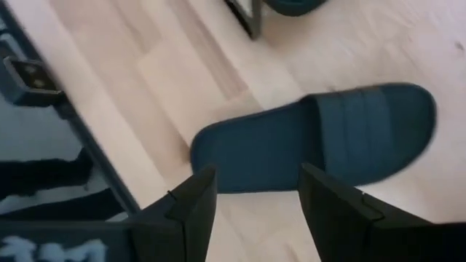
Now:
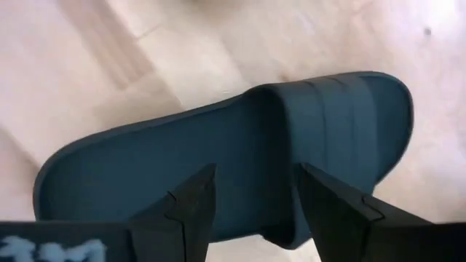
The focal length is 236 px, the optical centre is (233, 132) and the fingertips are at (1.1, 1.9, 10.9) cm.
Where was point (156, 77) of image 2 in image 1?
[248, 92]
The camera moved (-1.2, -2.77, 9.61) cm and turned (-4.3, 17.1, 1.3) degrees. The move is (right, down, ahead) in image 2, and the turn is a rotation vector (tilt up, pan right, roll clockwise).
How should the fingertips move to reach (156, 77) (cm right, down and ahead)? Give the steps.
Same point in image 1: (248, 92)
Lens distortion: small
Without the rotation = (248, 92) rotated by (4.3, -17.1, -1.3) degrees = (175, 73)
Parallax in x = 175 - 156 = 19 px
Pixels from centre = 175 - 233 = -58 px
Depth = (focal length × move right - pixels from centre × move ahead) / parallax = (236 × (-1.2) - (-58) × 9.61) / 19 = (-283.2 - (-557.38)) / 19 = 274.18 / 19 = 14.4 cm
Right of the camera = (x - centre x) × depth / focal length = (156 - 233) × 14.4 / 236 = -4.7 cm
Down from the camera = (y - centre y) × depth / focal length = (77 - 132) × 14.4 / 236 = -3.4 cm
Offset = (right, down, depth) - fingertips = (-4.7, -3.4, 14.4) - (1.1, 1.9, 10.9) = (-5.8, -5.3, 3.5) cm
Between the fingers? no
